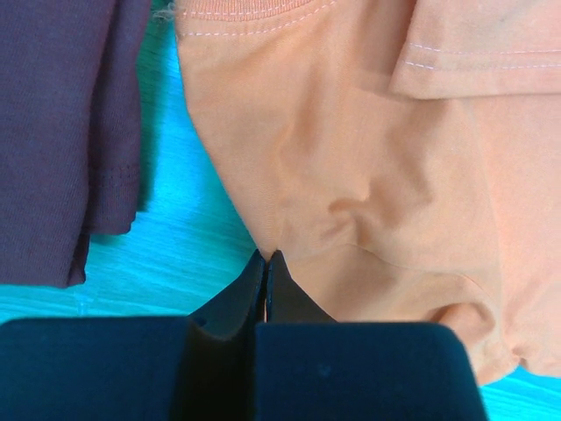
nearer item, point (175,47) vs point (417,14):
Point (417,14)
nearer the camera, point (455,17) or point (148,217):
Point (455,17)
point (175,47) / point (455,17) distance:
10.5 centimetres
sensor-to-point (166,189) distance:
15.6 centimetres
